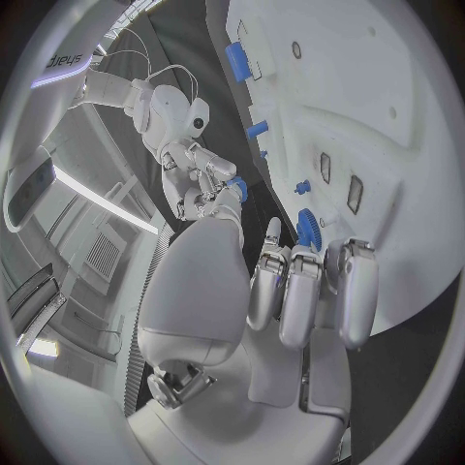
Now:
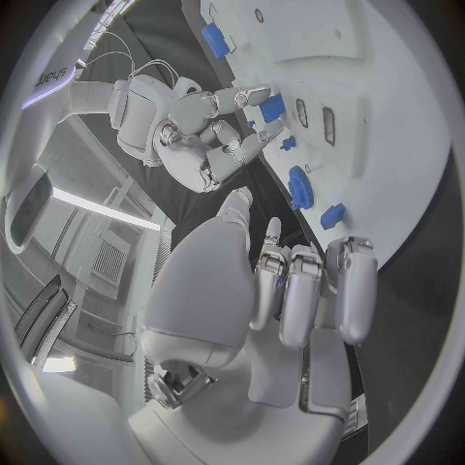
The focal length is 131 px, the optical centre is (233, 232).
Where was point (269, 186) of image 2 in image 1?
[272, 211]
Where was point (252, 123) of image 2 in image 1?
[264, 153]
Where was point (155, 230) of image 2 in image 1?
[153, 233]
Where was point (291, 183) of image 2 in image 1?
[299, 225]
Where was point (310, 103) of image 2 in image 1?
[338, 163]
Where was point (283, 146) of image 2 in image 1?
[297, 190]
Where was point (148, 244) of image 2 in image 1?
[145, 246]
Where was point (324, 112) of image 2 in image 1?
[352, 180]
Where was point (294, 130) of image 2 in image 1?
[313, 179]
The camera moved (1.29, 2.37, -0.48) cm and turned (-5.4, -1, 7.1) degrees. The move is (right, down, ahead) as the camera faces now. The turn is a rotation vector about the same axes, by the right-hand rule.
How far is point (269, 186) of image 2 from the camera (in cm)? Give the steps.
Match in image 1: (272, 211)
Lens distortion: too large to triangulate
Estimated depth ≈ 96.1 cm
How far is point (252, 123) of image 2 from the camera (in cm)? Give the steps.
Match in image 1: (264, 153)
Lens distortion: too large to triangulate
Estimated depth ≈ 24.7 cm
